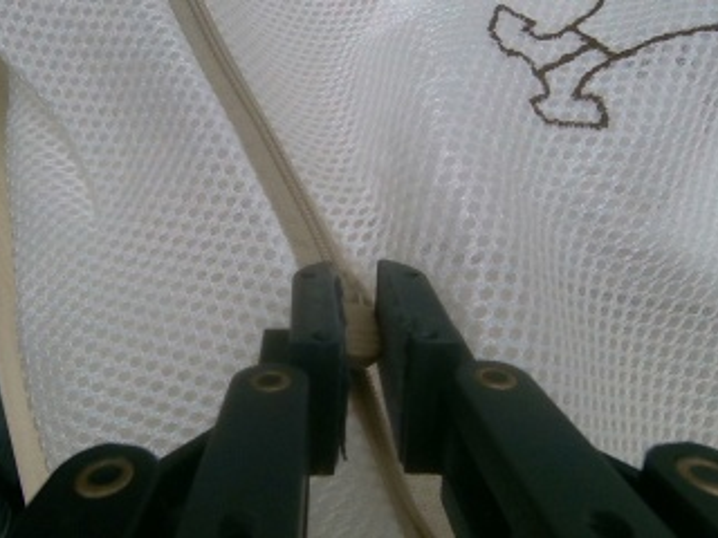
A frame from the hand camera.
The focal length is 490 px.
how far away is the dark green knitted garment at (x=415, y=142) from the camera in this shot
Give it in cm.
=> I don't see any dark green knitted garment in this image.
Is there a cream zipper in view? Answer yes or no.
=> yes
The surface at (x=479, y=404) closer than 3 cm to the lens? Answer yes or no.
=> no
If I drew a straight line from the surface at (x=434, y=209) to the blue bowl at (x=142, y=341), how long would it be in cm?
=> I can't spot any blue bowl.
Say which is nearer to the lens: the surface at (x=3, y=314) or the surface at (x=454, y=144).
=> Out of the surface at (x=3, y=314) and the surface at (x=454, y=144), closest to the camera is the surface at (x=454, y=144).
